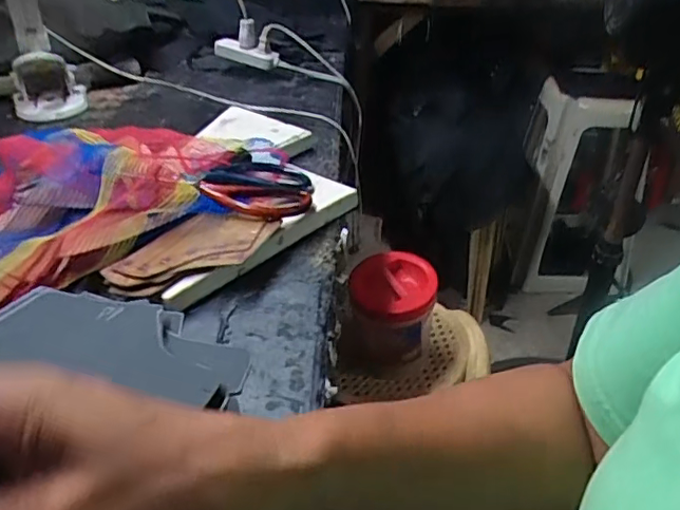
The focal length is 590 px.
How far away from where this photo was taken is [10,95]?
0.84 metres

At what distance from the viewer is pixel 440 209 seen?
1.38 m

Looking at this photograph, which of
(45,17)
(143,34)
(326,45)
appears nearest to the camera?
(45,17)

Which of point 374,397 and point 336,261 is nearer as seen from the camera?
point 336,261

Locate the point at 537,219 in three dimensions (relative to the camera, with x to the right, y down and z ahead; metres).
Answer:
(0.556, -0.101, 1.601)

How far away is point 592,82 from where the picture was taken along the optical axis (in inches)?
52.99

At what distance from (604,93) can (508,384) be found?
4.043 feet

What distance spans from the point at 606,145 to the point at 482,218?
1.991ft

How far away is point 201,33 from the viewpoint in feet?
3.37

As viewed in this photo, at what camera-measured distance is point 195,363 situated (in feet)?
1.05

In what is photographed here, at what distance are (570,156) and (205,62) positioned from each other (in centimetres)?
96.6

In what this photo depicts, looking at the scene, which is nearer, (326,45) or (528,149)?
(326,45)

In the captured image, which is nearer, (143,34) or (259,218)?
(259,218)

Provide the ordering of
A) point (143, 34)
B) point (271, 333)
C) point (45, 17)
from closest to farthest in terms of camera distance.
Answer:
point (271, 333), point (45, 17), point (143, 34)

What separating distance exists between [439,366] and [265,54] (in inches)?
21.11

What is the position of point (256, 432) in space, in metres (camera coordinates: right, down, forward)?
(-0.029, 0.063, 0.212)

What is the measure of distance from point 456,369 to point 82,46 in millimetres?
674

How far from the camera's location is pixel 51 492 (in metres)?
0.18

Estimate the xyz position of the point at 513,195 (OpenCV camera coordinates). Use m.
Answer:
(0.467, -0.159, 1.537)

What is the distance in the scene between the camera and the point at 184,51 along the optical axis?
98.9cm

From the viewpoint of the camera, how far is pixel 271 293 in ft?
1.64

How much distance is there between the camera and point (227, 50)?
0.92m

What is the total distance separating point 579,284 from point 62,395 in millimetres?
1676
